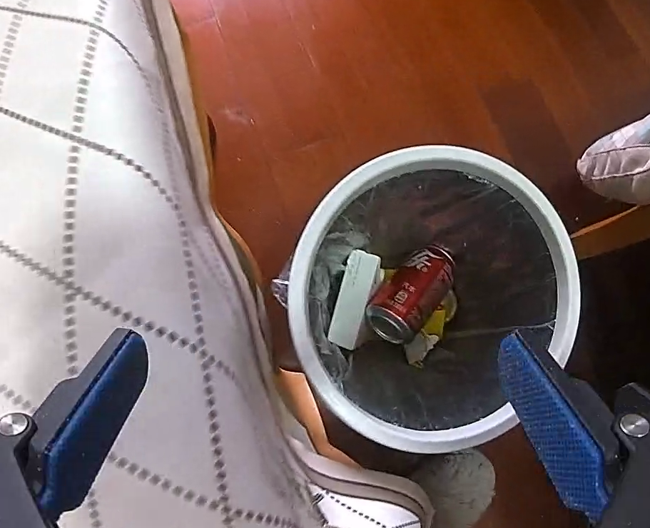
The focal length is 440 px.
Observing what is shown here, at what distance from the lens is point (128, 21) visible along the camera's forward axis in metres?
0.19

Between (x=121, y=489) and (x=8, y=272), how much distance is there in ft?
0.34

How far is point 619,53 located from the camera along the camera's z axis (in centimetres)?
70.1

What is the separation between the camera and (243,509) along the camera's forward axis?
0.15 metres

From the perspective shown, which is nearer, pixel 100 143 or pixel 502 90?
pixel 100 143

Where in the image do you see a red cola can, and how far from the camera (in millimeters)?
(411, 292), 476 millimeters

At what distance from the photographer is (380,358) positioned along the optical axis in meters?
0.52

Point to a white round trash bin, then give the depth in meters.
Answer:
(568,250), 0.345 meters

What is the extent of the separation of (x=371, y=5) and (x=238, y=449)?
747 millimetres

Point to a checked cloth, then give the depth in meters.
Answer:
(32,148), 0.163 meters

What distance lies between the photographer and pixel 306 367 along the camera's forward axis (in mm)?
319

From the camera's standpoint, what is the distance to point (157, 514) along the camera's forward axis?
0.15 meters

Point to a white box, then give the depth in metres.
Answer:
(354, 300), 0.500 metres

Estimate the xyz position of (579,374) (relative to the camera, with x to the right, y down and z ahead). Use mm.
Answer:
(405, 190, 608)

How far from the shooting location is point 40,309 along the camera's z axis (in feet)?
0.51

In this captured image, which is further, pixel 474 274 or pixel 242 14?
pixel 242 14

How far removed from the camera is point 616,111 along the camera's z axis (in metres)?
0.68

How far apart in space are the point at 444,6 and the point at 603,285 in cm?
57.0

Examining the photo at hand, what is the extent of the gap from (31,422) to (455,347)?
1.631 ft

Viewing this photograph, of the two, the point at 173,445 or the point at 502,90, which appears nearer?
the point at 173,445

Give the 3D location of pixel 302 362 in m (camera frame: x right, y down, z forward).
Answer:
(-0.017, 0.073, 0.319)
